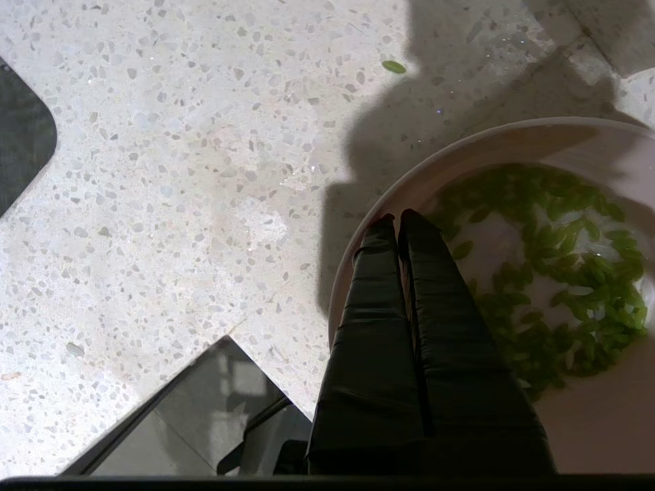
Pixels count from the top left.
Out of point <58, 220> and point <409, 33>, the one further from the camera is point <58, 220>.
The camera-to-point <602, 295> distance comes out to 0.15 metres.
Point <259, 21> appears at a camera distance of 0.15 metres.
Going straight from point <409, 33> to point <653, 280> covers 0.12 metres.
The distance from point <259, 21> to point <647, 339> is 0.17 metres.
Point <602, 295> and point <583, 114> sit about 0.06 metres from each other.
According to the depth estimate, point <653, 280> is 0.14 metres from the camera.
